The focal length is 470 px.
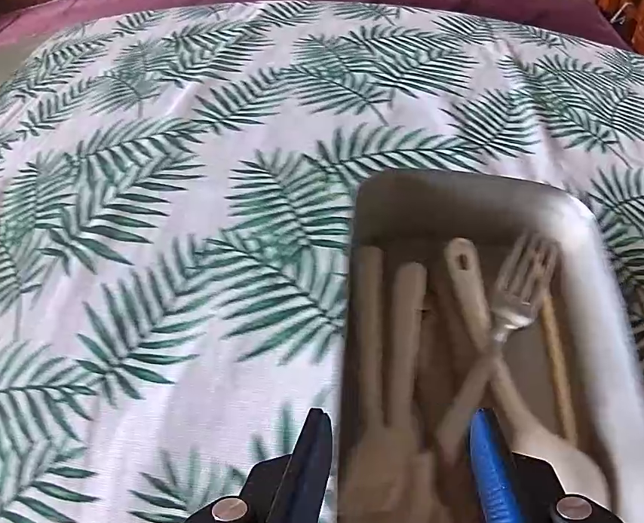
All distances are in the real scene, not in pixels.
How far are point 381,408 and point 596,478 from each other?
3.81 inches

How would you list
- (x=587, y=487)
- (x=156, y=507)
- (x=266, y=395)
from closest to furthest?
(x=587, y=487), (x=156, y=507), (x=266, y=395)

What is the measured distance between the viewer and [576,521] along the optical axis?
0.207 ft

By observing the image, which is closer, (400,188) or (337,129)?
(400,188)

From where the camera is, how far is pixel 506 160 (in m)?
0.312

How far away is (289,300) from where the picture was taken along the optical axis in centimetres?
23.9

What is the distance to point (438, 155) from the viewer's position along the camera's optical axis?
1.028ft

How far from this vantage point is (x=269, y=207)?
0.283m

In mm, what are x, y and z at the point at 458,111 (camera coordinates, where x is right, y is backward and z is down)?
(107, -352, -124)

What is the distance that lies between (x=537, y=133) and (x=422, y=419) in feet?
0.853

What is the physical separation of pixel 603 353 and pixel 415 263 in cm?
10.4

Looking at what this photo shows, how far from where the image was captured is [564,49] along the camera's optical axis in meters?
0.458

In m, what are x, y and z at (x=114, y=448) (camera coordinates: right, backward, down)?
(-0.101, -0.190, 0.084)

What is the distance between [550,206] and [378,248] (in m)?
0.094

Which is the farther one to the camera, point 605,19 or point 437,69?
point 605,19

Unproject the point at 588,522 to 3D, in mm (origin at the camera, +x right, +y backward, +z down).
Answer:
(45, -62, 46)

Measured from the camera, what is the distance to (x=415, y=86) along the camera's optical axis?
37.4 cm

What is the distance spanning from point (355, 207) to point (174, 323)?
0.111 meters

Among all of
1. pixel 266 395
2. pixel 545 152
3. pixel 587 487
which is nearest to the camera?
pixel 587 487

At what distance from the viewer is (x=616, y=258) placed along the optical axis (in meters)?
0.254

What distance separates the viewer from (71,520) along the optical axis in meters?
0.168

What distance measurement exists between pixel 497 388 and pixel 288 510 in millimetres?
147

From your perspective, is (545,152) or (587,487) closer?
(587,487)
